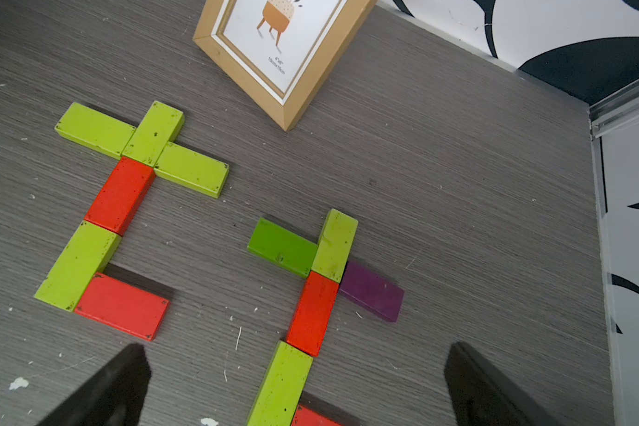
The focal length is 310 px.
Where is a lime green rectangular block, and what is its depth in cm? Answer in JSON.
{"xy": [157, 130], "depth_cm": 28.9}
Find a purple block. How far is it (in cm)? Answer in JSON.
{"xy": [370, 290], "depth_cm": 28.2}
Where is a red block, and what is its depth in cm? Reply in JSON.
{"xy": [114, 304], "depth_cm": 23.6}
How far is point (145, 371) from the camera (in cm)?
9.2
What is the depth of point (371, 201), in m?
0.33
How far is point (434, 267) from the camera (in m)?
0.32
